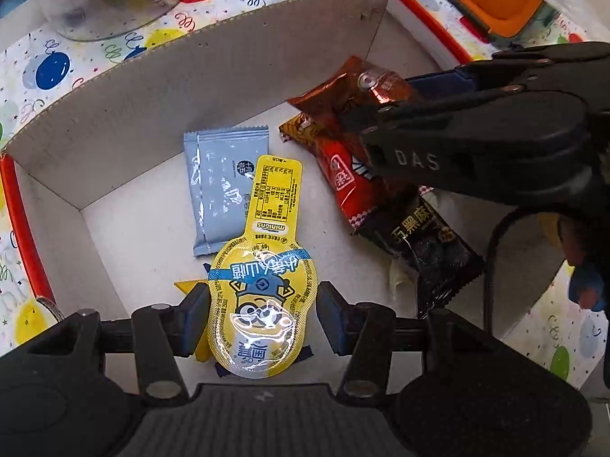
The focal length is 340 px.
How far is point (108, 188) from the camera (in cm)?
24.2
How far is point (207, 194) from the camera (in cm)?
22.8
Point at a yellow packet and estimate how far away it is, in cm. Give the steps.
Pixel: (262, 278)
Endpoints: (212, 265), (314, 267)
Apparent size = √((314 - 212)² + (267 - 265)²) = 102 px
Physical size ≈ 4.9 cm
Distance = focal length · physical size / apparent size = 340 · 4.9 / 102 = 16.3 cm
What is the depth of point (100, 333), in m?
0.087
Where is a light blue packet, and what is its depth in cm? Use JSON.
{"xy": [220, 157], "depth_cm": 23.1}
